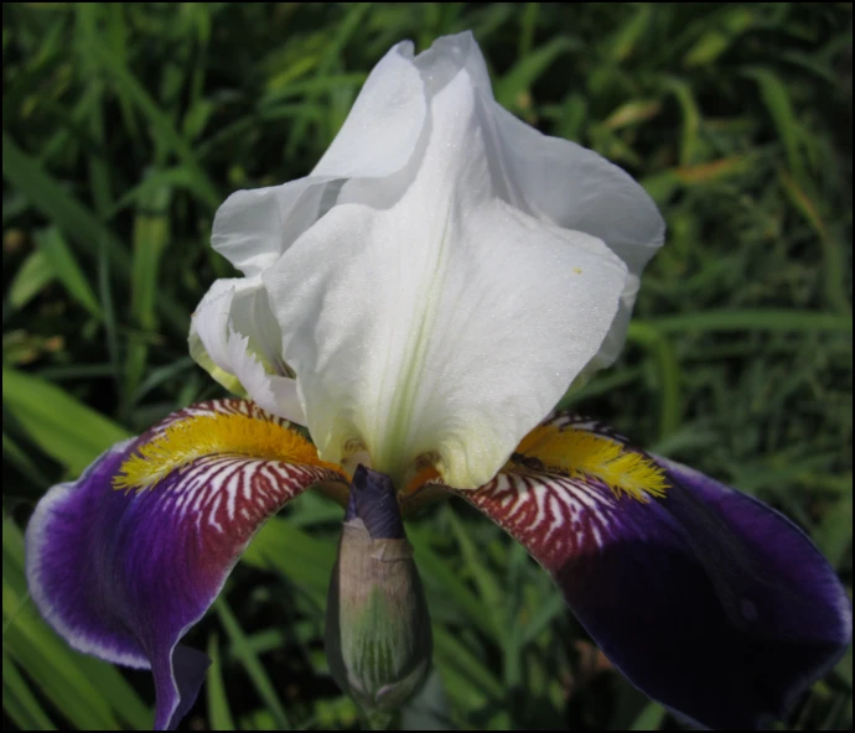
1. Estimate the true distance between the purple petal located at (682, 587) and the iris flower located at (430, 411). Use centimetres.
4.9 centimeters
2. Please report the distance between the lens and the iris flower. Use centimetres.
22.6 centimeters
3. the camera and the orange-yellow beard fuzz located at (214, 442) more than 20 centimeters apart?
Yes
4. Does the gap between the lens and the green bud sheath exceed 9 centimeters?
Yes
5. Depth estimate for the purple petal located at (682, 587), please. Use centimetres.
22.1 centimeters
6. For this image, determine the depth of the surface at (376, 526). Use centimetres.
21.9 centimeters
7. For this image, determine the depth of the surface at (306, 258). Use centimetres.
21.7 centimeters
